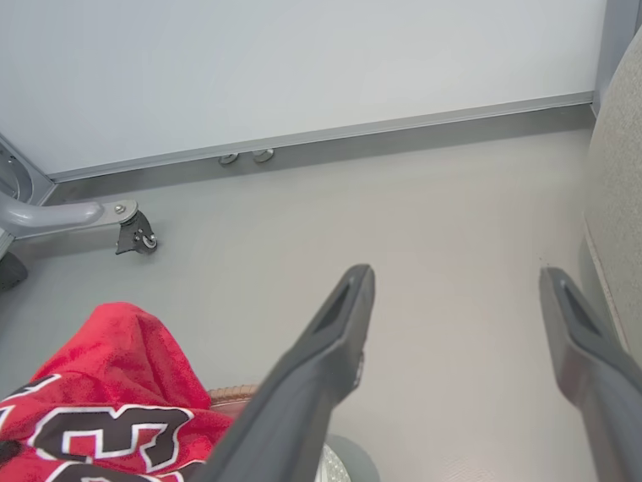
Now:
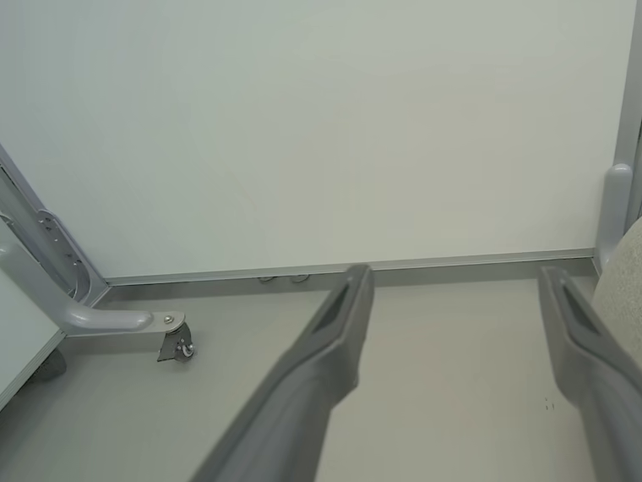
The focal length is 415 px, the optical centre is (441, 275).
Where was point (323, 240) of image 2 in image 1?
[279, 103]
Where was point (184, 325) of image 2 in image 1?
[139, 213]
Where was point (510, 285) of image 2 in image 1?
[500, 148]
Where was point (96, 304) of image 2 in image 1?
[44, 203]
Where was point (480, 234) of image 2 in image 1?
[460, 81]
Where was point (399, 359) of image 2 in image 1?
[379, 233]
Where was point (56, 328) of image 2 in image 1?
[0, 231]
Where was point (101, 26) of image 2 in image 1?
out of view
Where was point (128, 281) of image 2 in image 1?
[74, 175]
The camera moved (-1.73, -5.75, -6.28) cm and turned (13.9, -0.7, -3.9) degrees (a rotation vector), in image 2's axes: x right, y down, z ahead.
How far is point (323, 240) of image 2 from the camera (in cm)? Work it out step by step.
Match in image 1: (279, 103)
Lens distortion: small
Without the rotation = (279, 103) rotated by (-13.9, 0.7, 3.9) degrees = (304, 203)
Shift in y = 203 − 240 = -37 px
Pixels from centre = 203 − 275 = -72 px
Depth = (focal length × move down − pixels from centre × move ahead) / shift = (415 × (-5.75) − (-72) × (-6.28)) / (-37) = (-2386.25 − 452.16) / (-37) = -2838.41 / (-37) = 76.7 cm
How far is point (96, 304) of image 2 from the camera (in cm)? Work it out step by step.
Match in image 1: (44, 203)
Lens distortion: too large to triangulate
Depth ≈ 84.9 cm
